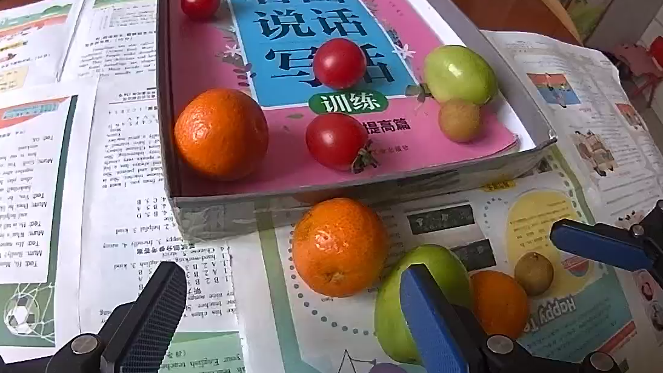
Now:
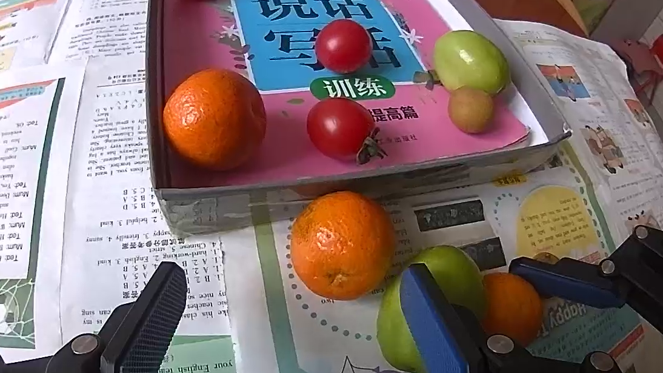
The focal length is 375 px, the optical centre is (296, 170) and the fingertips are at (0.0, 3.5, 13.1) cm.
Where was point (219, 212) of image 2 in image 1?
[227, 219]
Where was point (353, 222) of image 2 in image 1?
[349, 225]
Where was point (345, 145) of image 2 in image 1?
[341, 156]
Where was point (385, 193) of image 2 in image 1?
[378, 200]
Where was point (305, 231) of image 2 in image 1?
[305, 234]
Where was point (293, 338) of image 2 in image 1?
[296, 333]
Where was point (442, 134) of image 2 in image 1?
[432, 144]
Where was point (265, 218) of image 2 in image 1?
[268, 223]
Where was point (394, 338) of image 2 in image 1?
[391, 334]
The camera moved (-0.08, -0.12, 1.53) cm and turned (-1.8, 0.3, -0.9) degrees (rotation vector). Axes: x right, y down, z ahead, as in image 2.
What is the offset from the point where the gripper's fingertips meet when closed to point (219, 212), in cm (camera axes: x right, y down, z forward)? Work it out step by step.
In image 1: (227, 219)
Lens distortion: small
Without the rotation = (227, 219) rotated by (1.8, -0.3, 0.9) degrees = (225, 206)
Shift in x = 225 - 219 = 6 px, too small to triangulate
Depth by eye ~ 14.2 cm
Right of the camera = (x - centre x) * depth / focal length = (219 - 296) * 14.2 / 375 = -2.9 cm
Down from the camera = (y - centre y) * depth / focal length = (212 - 170) * 14.2 / 375 = 1.6 cm
Offset = (right, down, depth) - fingertips = (-2.9, 1.6, 14.2) - (0.0, 3.5, 13.1) = (-2.9, -1.9, 1.1) cm
Is that point where the fingertips would close? no
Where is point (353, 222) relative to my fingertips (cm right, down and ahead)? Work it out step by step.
In image 1: (349, 225)
Lens distortion: small
Without the rotation = (349, 225) rotated by (1.8, -0.3, 0.9) degrees = (346, 214)
Shift in y = 214 - 222 = -8 px, too small to triangulate
Depth by eye ~ 13.0 cm
Right of the camera = (x - centre x) * depth / focal length = (353 - 296) * 13.0 / 375 = 2.0 cm
Down from the camera = (y - centre y) * depth / focal length = (222 - 170) * 13.0 / 375 = 1.8 cm
Offset = (right, down, depth) - fingertips = (2.0, 1.8, 13.0) - (0.0, 3.5, 13.1) = (2.0, -1.7, -0.1) cm
Is that point where the fingertips would close? maybe
